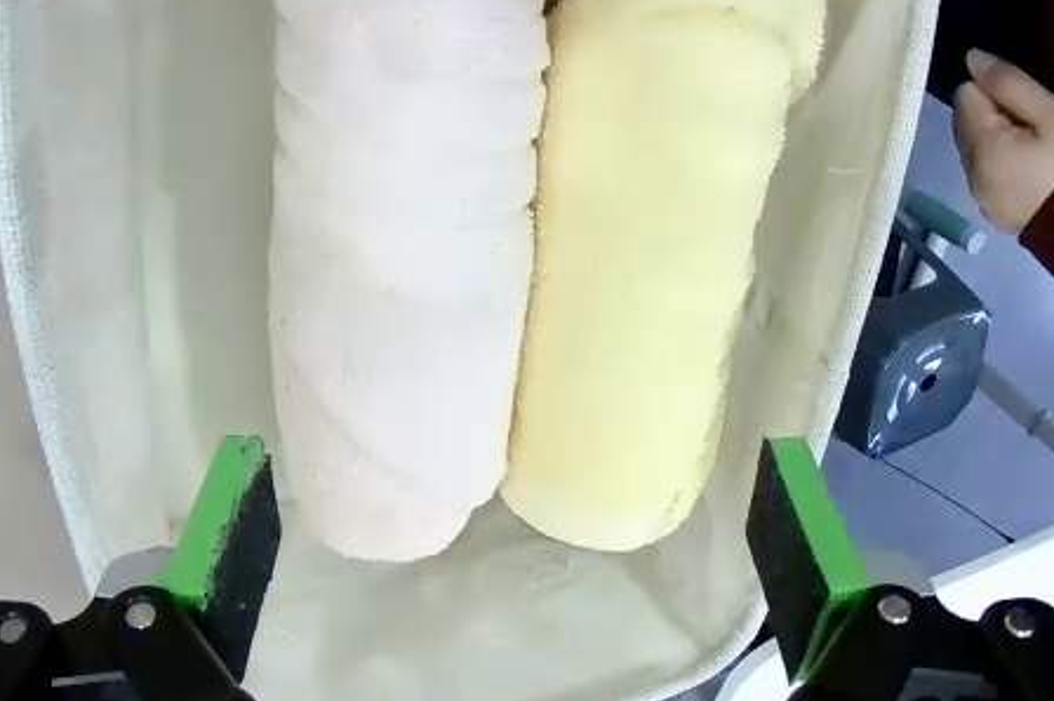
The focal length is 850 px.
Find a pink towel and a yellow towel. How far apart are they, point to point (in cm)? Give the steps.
Pink towel: pixel (398, 238), depth: about 21.7 cm
Yellow towel: pixel (657, 238), depth: about 23.6 cm
Gap across the image: about 6.9 cm
Depth gap = 23.6 - 21.7 = 1.9 cm
Straight-line distance = sqrt(gap across the image^2 + depth gap^2) = sqrt(6.9^2 + 1.9^2) = 7.2 cm
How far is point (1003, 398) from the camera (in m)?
1.497
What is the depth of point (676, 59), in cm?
20.6
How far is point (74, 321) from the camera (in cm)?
17.6
